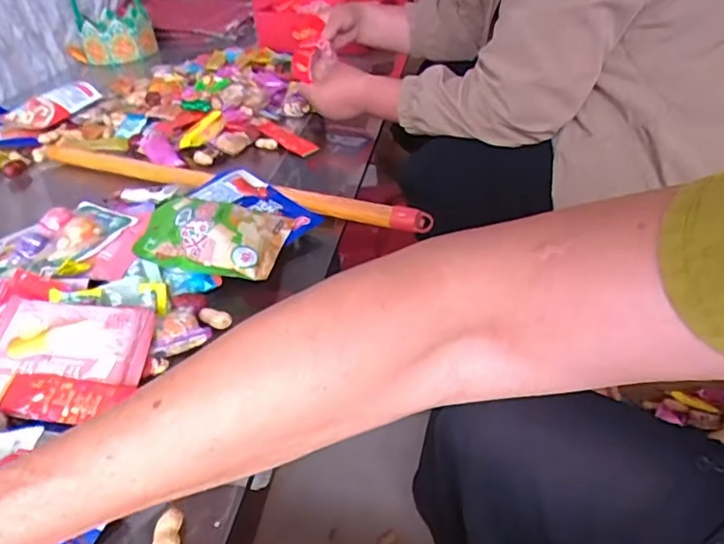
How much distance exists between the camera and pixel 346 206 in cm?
67.4

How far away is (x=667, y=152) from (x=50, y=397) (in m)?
0.771

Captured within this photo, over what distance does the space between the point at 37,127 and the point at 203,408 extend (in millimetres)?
904

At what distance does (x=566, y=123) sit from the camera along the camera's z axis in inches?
28.55

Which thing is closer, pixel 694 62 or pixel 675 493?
pixel 675 493

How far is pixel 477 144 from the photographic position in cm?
74.6

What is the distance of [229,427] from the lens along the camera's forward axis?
24.7 cm

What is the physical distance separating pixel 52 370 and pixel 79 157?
490 mm

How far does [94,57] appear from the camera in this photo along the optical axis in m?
1.343

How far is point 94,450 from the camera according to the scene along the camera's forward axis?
242 mm

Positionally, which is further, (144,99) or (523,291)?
(144,99)

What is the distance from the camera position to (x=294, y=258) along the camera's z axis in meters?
0.668

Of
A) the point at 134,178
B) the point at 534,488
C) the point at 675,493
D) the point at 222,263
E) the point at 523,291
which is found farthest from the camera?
the point at 134,178

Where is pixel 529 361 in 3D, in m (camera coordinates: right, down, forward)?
(0.073, 0.039, 0.250)

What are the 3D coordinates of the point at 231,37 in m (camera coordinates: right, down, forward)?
(-0.322, -0.577, 1.419)

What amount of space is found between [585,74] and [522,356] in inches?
22.12

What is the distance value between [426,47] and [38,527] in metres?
1.002

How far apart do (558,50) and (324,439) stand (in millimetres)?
574

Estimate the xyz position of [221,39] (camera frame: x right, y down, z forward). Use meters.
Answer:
(-0.346, -0.574, 1.421)

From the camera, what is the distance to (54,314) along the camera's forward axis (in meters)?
0.500

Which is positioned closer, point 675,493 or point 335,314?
point 335,314

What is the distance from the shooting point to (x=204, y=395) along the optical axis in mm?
248

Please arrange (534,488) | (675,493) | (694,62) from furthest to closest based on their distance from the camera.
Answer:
1. (694,62)
2. (534,488)
3. (675,493)
